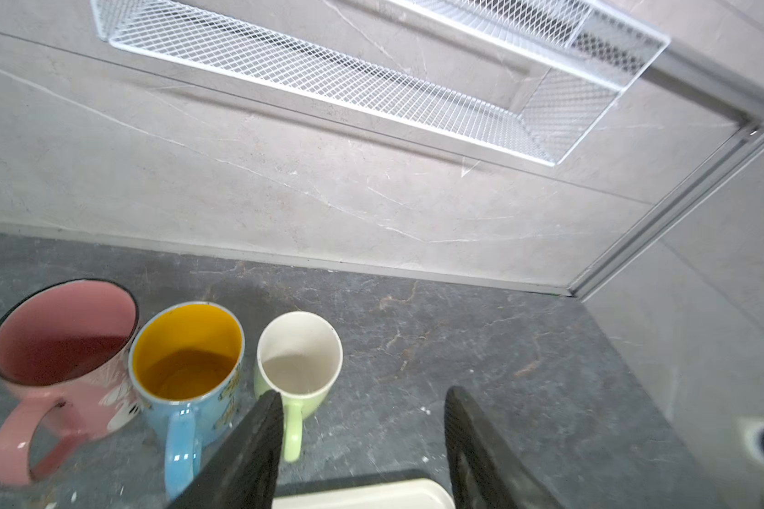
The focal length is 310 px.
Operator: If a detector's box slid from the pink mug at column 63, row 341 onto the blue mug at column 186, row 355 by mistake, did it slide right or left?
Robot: right
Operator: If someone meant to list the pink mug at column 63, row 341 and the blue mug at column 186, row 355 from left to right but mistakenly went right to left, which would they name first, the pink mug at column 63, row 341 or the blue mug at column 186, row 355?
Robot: the blue mug
